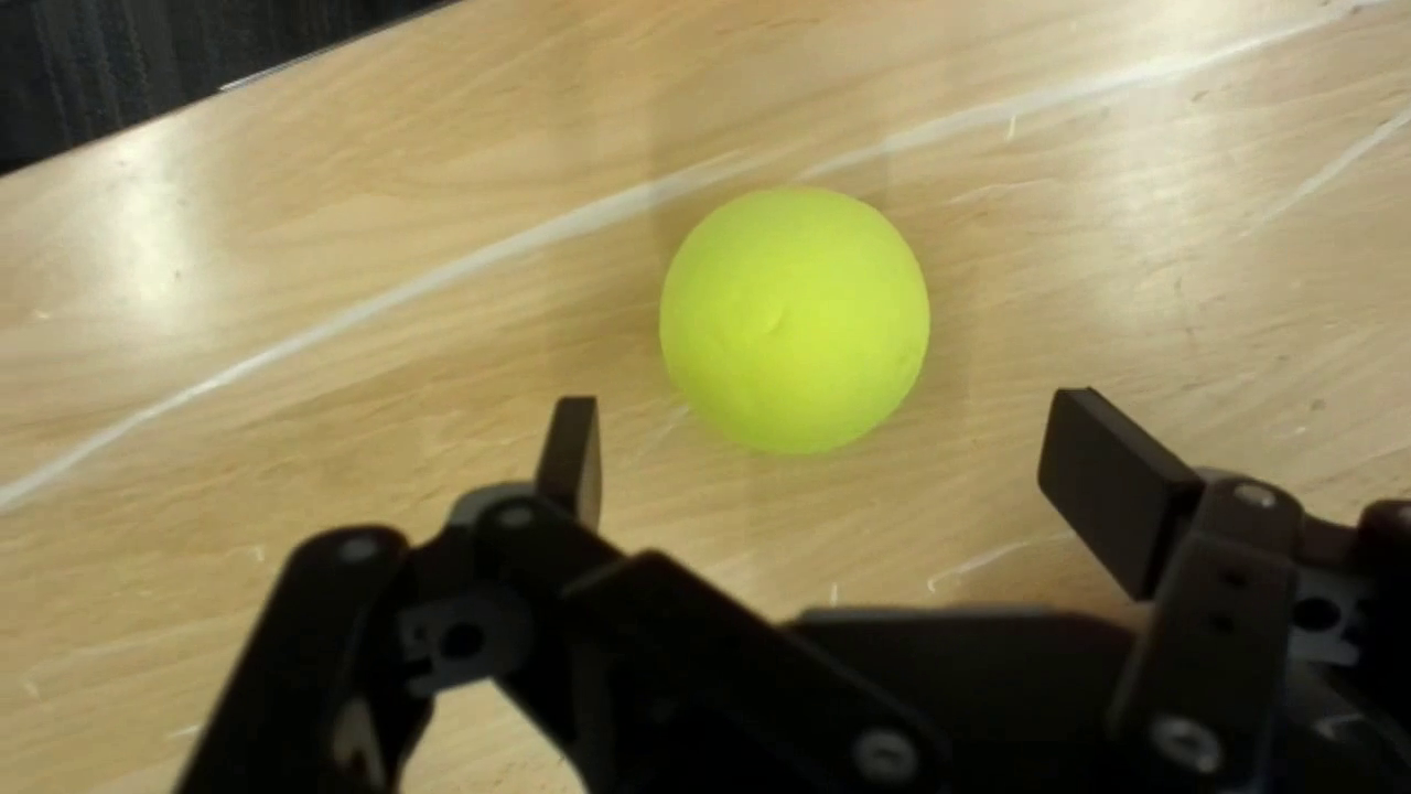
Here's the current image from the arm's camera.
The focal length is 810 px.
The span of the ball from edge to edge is 58 millimetres.
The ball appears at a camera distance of 163 millimetres.
